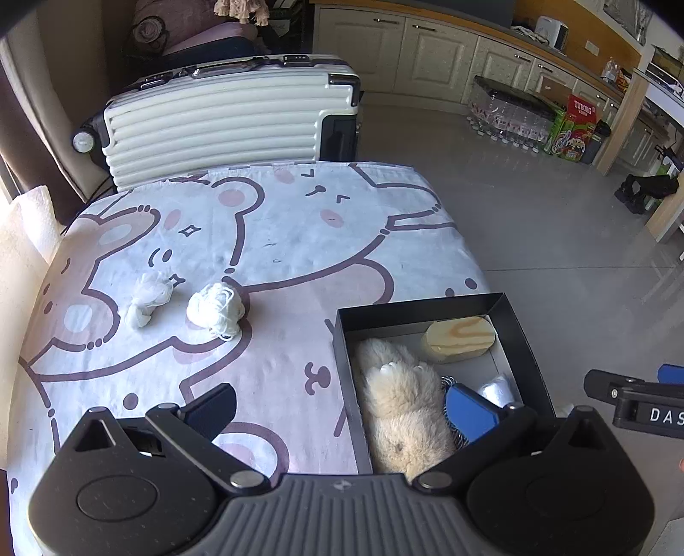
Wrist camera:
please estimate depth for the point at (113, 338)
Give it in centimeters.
Close to 33.3 centimeters.
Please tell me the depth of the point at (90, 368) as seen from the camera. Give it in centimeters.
30.8 centimeters.
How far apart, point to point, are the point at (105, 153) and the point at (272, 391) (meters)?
Somewhere around 0.535 meters.
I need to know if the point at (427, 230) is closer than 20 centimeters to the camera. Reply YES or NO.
NO
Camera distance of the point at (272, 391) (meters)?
The depth is 0.321 meters.
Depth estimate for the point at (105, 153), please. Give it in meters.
Looks like 0.417 meters.
